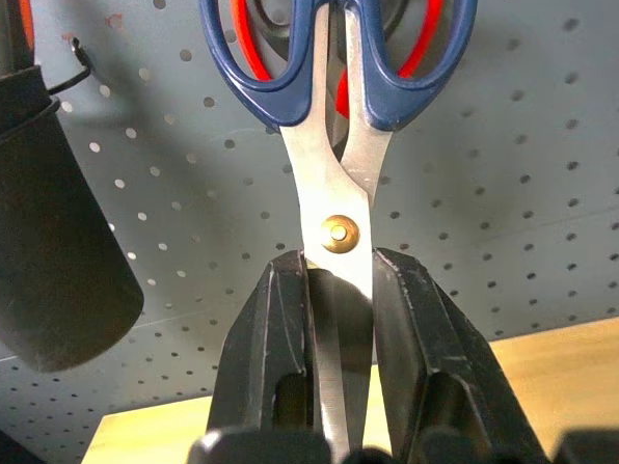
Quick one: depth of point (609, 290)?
0.264 m
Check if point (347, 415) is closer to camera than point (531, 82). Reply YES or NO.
YES
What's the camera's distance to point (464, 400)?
0.062 m
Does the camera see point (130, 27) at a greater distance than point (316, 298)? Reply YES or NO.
YES
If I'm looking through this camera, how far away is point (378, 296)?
0.094 m
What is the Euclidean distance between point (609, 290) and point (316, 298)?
0.256 m
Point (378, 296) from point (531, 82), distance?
0.159 m
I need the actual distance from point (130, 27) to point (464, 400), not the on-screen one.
0.202 m
